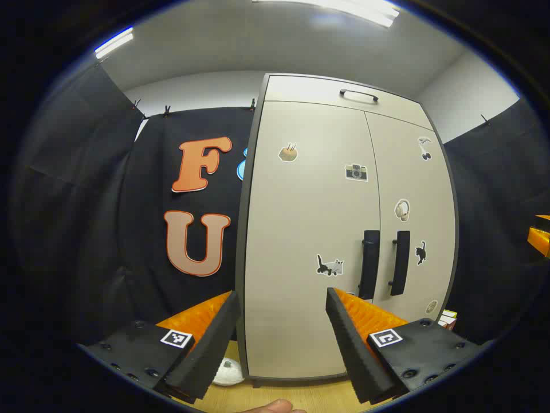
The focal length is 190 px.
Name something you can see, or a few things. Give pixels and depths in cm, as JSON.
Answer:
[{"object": "black handle", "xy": [358, 95], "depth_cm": 39.3}, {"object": "beige double-door shoe cabinet", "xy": [310, 229], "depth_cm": 32.0}]

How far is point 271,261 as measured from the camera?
0.31 meters

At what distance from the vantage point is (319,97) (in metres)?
0.39

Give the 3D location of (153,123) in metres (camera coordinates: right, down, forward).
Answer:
(-0.727, -0.562, 0.801)

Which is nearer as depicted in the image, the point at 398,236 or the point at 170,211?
the point at 398,236

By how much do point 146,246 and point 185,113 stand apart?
0.86 m

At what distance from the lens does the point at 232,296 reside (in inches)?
5.22

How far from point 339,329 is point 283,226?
0.24 meters

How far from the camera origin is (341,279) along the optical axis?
0.30 m

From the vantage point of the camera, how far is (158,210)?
2.440 feet

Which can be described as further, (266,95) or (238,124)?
(238,124)

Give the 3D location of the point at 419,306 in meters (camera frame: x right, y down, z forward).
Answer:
(0.333, 0.263, 0.260)

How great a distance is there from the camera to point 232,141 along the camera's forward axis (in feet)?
2.72

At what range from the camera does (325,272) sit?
1.001 feet

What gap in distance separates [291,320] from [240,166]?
27.71 inches

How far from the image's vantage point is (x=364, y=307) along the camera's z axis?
0.10 metres

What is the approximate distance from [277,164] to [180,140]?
0.76 m

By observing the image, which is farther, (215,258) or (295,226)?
(215,258)
